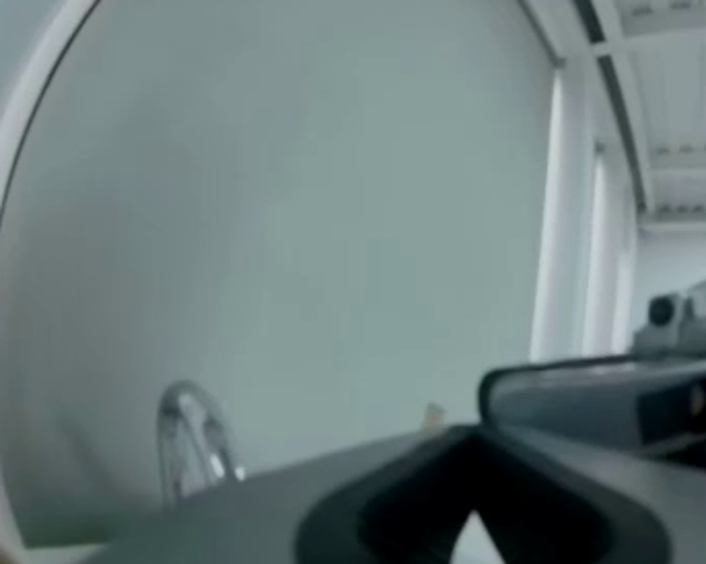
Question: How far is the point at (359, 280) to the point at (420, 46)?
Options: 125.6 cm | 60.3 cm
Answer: 60.3 cm

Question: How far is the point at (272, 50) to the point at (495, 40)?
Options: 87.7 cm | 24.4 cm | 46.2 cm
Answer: 87.7 cm

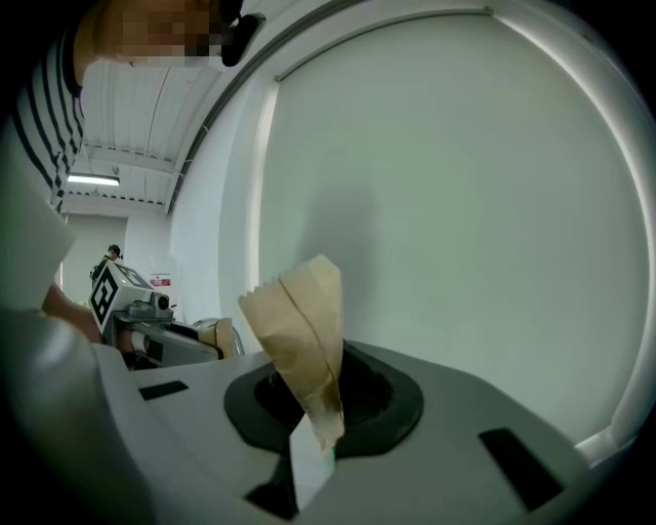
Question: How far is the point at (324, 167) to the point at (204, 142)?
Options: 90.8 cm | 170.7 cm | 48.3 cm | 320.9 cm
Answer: 170.7 cm

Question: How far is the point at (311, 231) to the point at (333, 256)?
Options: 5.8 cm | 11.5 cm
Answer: 11.5 cm

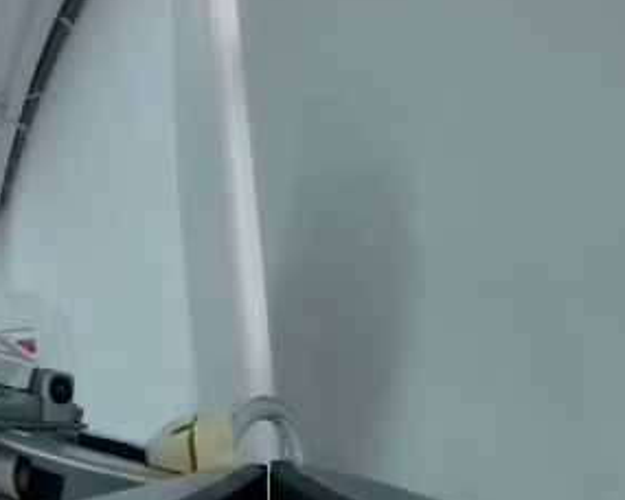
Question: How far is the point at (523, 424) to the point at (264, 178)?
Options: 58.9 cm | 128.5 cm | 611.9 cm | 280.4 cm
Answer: 58.9 cm

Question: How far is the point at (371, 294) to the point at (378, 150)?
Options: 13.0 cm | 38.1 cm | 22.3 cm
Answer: 22.3 cm

